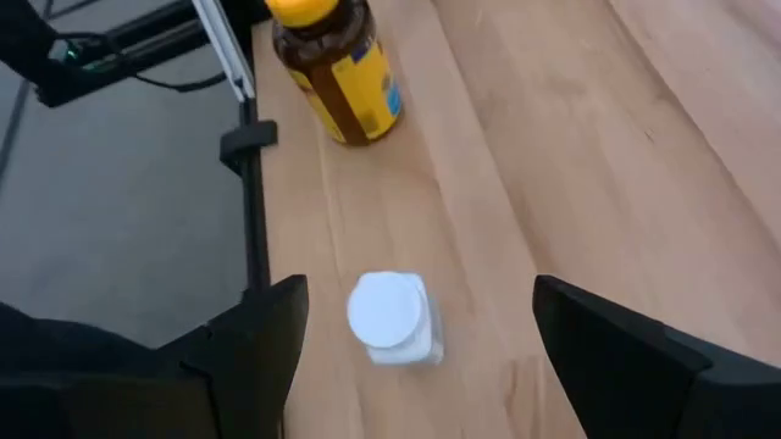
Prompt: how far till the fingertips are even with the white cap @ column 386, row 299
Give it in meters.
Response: ~0.080 m.

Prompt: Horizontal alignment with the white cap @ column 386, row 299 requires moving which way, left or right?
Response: Left.

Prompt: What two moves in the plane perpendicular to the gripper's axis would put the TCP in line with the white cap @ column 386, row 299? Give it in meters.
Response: 0.011 m left, then 0.052 m down.

